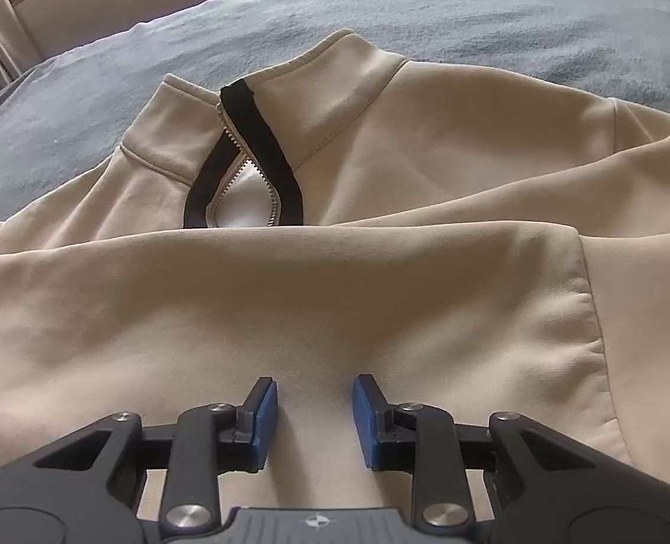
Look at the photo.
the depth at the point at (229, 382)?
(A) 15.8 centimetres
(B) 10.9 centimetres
(A) 15.8 centimetres
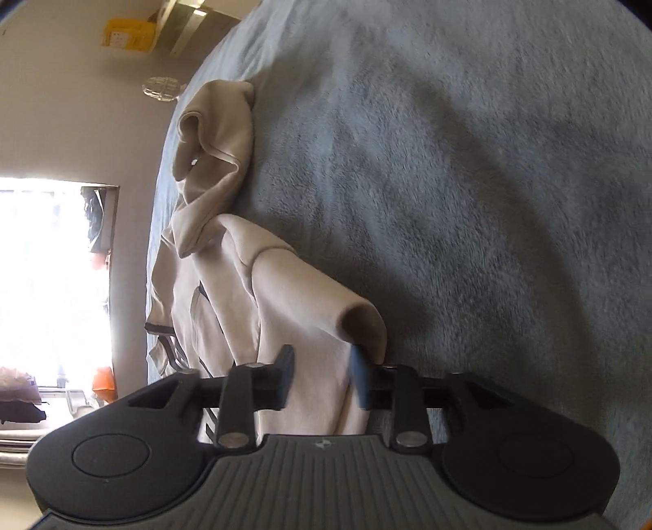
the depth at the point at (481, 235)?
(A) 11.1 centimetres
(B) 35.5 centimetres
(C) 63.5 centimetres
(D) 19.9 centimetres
(A) 11.1 centimetres
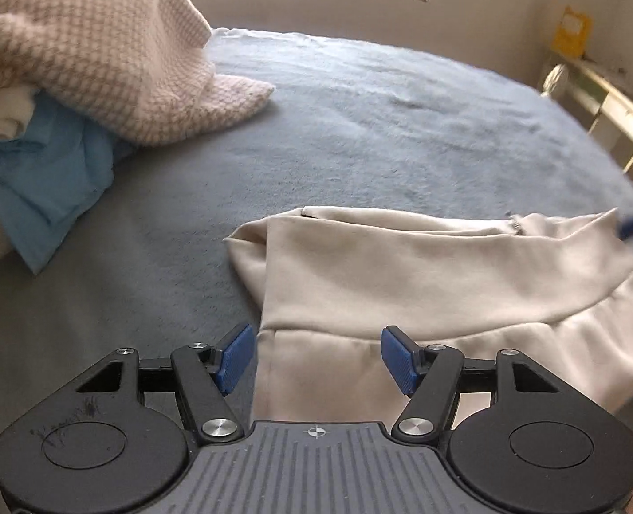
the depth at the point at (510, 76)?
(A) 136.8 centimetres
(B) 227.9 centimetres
(A) 136.8 centimetres
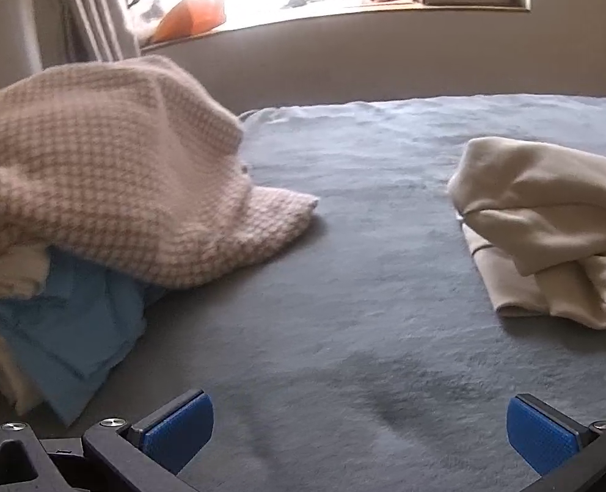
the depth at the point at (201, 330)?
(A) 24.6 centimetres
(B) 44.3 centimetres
(B) 44.3 centimetres
